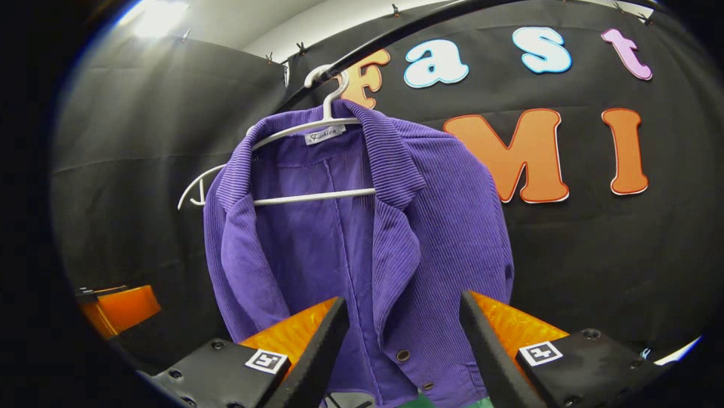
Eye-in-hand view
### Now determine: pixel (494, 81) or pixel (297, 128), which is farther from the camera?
I think pixel (494, 81).

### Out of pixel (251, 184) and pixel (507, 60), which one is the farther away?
Pixel (507, 60) is further.

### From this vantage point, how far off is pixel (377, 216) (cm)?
The camera is 27.3 cm from pixel (377, 216).

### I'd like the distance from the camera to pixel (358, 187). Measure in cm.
The depth is 29.7 cm.

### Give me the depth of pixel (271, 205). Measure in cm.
31.1 cm, roughly.

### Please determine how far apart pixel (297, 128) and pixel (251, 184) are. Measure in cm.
About 10.2 cm apart.

